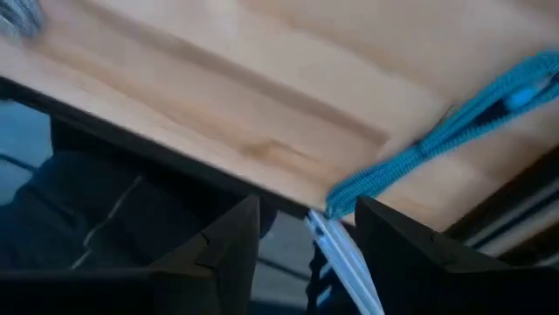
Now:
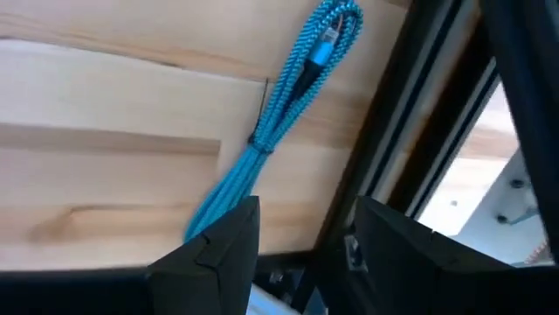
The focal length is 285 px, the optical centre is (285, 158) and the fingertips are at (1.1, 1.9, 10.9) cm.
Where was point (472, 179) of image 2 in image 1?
out of view
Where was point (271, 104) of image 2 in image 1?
[450, 121]
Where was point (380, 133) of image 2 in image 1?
[546, 182]
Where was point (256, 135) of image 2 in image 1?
[425, 141]
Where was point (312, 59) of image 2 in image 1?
[509, 97]
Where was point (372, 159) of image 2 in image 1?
[524, 201]
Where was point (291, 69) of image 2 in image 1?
[484, 100]
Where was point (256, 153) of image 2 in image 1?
[418, 155]
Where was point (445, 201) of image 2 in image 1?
out of view
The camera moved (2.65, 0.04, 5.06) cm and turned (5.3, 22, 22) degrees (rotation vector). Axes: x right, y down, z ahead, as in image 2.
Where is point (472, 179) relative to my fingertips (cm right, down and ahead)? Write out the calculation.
Same point in image 1: out of view, so can't triangulate
Depth by eye ≈ 24.6 cm
Right of the camera ≈ 16.3 cm
Down from the camera ≈ 1.9 cm
From the fingertips = (right, down, depth) − fingertips = (16.3, 1.9, 24.6) − (1.1, 1.9, 10.9) = (15.2, 0.0, 13.7) cm
Between the fingers? no
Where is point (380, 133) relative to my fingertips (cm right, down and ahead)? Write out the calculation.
Same point in image 1: (546, 182)
Lens distortion: small, but there's too little parallax to triangulate reliably
Depth by eye ≈ 18.0 cm
Right of the camera = (x − centre x) × depth / focal length = (380 − 285) × 18.0 / 285 = 6.0 cm
Down from the camera = (y − centre y) × depth / focal length = (133 − 158) × 18.0 / 285 = -1.6 cm
From the fingertips = (right, down, depth) − fingertips = (6.0, -1.6, 18.0) − (1.1, 1.9, 10.9) = (4.9, -3.5, 7.1) cm
Between the fingers? no
